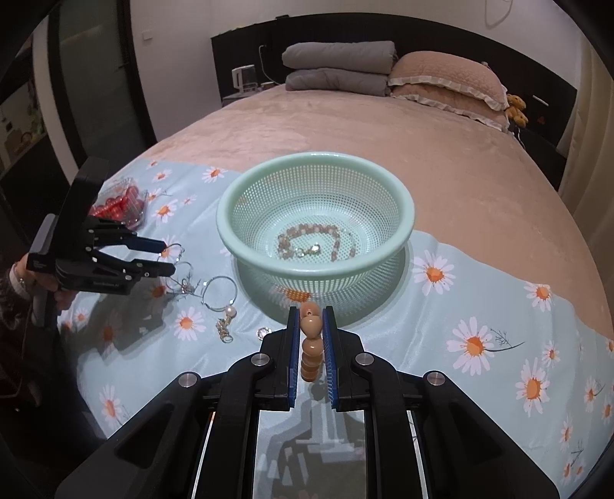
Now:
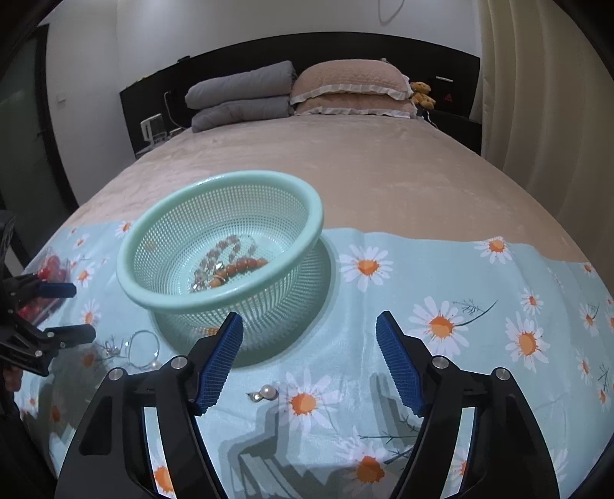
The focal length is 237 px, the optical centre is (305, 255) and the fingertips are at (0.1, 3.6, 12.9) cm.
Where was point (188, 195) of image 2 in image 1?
[290, 164]
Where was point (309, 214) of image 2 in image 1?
[402, 218]
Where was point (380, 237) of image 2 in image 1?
[451, 250]
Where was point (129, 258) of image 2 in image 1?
[230, 211]
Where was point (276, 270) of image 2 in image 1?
[365, 264]
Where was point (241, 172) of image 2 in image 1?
[343, 155]
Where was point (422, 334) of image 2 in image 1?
[458, 346]
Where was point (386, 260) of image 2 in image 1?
[450, 274]
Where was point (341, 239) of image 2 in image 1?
[419, 242]
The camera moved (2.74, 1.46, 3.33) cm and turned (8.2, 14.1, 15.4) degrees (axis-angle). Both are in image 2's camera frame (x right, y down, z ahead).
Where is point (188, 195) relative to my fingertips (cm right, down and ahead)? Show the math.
Match in image 1: (290, 164)
Lens distortion: too large to triangulate
Depth ≈ 26.7 cm
Right of the camera ≈ -14.9 cm
Down from the camera ≈ -7.5 cm
Offset = (right, down, depth) - fingertips = (-14.9, -7.5, 26.7) - (0.1, 3.6, 12.9) = (-15.0, -11.1, 13.8) cm
Between the fingers? no
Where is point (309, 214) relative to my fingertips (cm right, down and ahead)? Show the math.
Match in image 1: (402, 218)
Lens distortion: too large to triangulate
Depth ≈ 19.6 cm
Right of the camera = (x - centre x) × depth / focal length = (309 - 305) × 19.6 / 237 = 0.3 cm
Down from the camera = (y - centre y) × depth / focal length = (214 - 255) × 19.6 / 237 = -3.4 cm
Offset = (right, down, depth) - fingertips = (0.3, -3.4, 19.6) - (0.1, 3.6, 12.9) = (0.2, -7.0, 6.7) cm
Between the fingers? no
